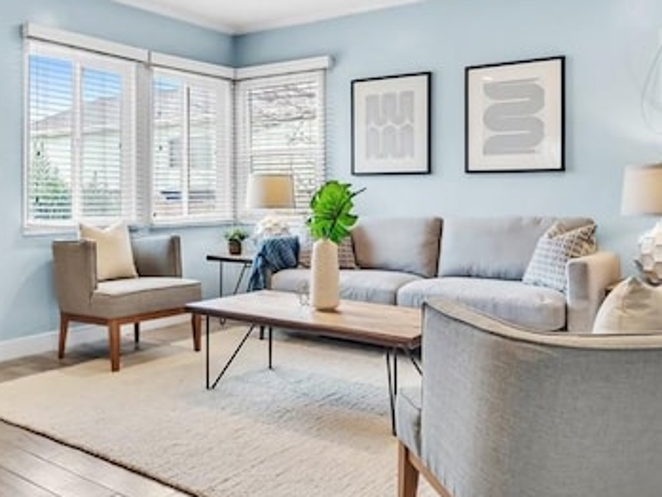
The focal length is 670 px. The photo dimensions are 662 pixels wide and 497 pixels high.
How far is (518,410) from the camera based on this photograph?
4.85ft

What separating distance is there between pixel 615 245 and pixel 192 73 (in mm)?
3369

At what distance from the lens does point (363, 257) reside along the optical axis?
510 centimetres

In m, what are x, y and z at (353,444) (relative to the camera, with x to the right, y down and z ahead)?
(0.08, 0.80, 2.85)

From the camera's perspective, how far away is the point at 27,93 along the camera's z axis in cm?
408

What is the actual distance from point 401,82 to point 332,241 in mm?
2157

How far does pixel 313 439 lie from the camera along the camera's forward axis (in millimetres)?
2891

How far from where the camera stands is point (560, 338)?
1.47 meters

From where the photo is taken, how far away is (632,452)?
150cm

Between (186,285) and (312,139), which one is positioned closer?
(186,285)

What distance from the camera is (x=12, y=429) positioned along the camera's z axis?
9.48 ft

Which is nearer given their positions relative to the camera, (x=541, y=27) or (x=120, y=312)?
(x=120, y=312)

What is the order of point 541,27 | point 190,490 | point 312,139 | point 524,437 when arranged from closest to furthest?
point 524,437 → point 190,490 → point 541,27 → point 312,139

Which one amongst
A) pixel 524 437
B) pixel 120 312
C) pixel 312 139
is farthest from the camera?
pixel 312 139

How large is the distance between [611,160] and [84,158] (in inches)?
137

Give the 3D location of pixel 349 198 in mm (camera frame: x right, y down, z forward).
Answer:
(85, -258, 3413)

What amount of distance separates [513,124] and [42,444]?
3586 mm

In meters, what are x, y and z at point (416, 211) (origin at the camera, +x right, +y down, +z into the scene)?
(0.62, -0.29, 5.20)

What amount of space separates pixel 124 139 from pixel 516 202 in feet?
9.34

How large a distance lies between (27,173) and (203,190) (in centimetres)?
176

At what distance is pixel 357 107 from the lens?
5338mm

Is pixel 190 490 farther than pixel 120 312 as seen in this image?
No

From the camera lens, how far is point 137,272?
4544mm
